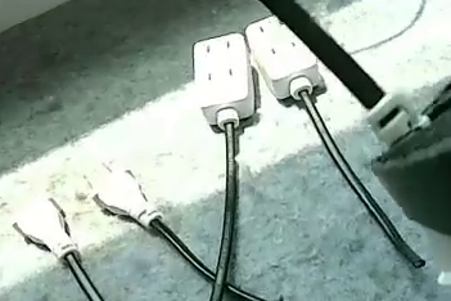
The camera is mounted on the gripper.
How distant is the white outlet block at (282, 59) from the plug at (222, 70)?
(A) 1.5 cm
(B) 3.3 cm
B
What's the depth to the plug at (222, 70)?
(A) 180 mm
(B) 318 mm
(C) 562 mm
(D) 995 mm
B
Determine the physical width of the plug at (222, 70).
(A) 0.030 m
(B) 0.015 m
A
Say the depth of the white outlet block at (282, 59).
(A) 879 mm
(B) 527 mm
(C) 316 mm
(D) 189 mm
C
